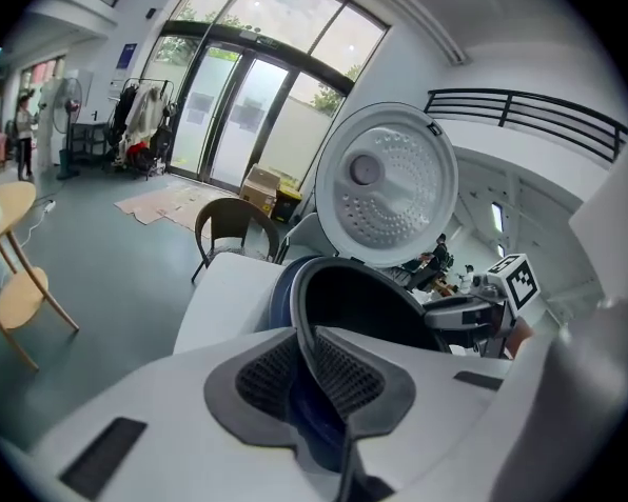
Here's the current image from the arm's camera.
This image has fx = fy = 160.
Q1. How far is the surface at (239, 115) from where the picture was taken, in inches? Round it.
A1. 87

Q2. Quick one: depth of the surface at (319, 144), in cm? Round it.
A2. 286

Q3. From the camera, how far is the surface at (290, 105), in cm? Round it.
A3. 233

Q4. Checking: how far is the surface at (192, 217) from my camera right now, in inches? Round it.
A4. 72

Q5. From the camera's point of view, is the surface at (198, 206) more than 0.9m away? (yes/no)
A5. yes

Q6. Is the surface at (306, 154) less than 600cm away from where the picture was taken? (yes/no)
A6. yes

